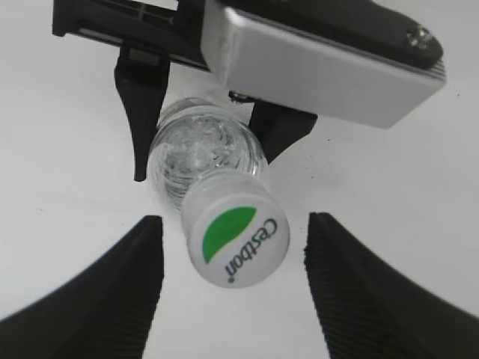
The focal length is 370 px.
How big is the gap between the gripper tips and the cap at 236,239? [millimeters] No need to be exact. Reply in plain English.
About 5mm straight-line.

